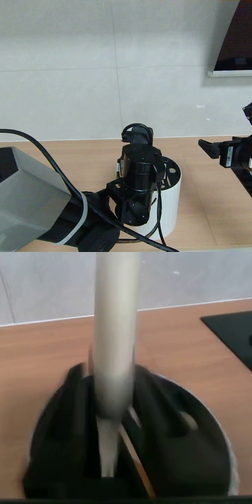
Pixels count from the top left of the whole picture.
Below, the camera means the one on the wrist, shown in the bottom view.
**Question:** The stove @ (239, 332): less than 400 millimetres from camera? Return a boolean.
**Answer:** false

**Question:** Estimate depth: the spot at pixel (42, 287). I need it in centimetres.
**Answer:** 54.9 centimetres from the camera.

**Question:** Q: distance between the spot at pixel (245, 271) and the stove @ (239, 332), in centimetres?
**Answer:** Estimated: 21.9 centimetres.

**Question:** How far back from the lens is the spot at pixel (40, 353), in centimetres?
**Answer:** It's roughly 49.5 centimetres from the lens.

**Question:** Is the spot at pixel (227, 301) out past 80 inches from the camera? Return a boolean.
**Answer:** false

